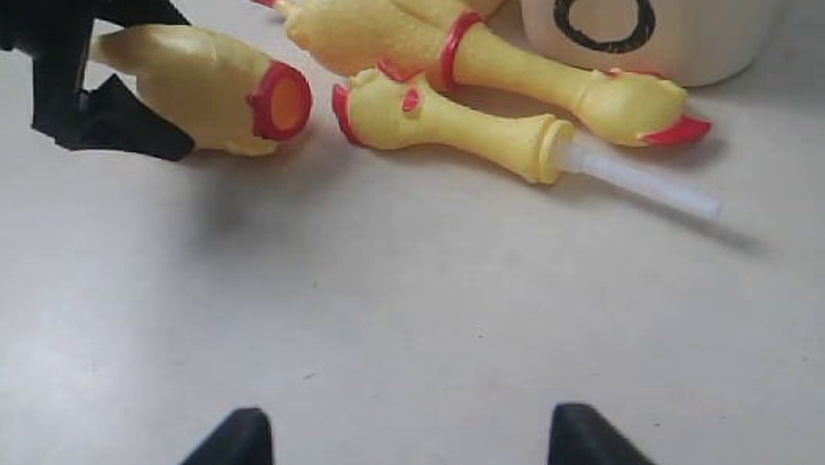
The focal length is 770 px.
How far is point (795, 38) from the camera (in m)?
0.51
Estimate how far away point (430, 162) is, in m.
0.50
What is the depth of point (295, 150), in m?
0.53
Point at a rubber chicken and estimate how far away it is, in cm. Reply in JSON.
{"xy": [236, 99], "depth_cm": 48.8}
